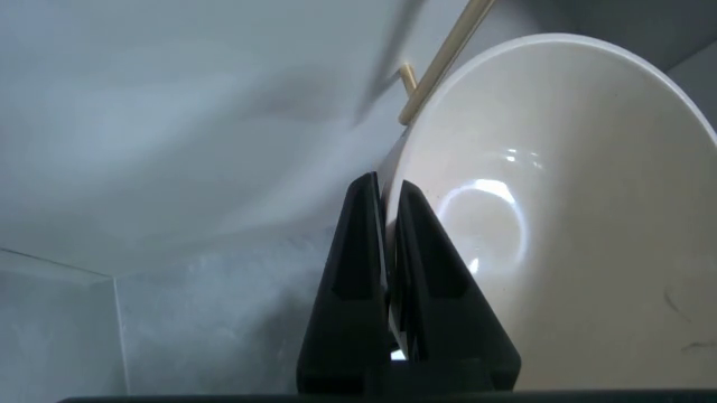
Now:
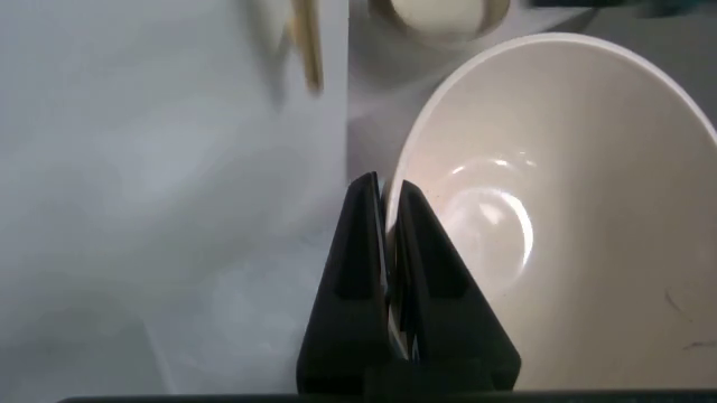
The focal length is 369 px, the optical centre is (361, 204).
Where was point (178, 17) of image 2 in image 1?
[354, 41]
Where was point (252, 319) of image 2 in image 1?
[224, 300]
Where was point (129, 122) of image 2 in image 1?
[261, 103]
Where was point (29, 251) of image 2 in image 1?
[102, 186]
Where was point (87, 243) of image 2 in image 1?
[146, 192]
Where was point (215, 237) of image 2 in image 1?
[235, 214]
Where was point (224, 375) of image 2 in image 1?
[182, 349]
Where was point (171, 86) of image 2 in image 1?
[309, 86]
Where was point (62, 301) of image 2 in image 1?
[80, 239]
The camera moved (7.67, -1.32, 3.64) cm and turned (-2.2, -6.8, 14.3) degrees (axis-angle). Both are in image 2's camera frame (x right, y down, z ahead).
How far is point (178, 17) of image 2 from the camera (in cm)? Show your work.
Same point in image 1: (354, 41)
Lens distortion: small
With the camera's turn undone = (354, 41) rotated by (2.2, 6.8, -14.3) degrees = (355, 26)
Parallax in x = 355 − 178 = 177 px
Pixels from centre = 355 − 361 = -6 px
Depth = (focal length × move right − pixels from centre × move ahead) / parallax = (369 × 7.67 − (-6) × 3.64) / 177 = (2830.23 − (-21.84)) / 177 = 2852.07 / 177 = 16.1 cm
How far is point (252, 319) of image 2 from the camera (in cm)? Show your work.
Same point in image 1: (224, 300)
Lens distortion: small
With the camera's turn undone = (224, 300) rotated by (2.2, 6.8, -14.3) degrees = (297, 307)
Parallax in x = 297 − 252 = 45 px
Pixels from centre = 297 − 361 = -64 px
Depth = (focal length × move right − pixels from centre × move ahead) / parallax = (369 × 7.67 − (-64) × 3.64) / 45 = (2830.23 − (-232.96)) / 45 = 3063.19 / 45 = 68.1 cm
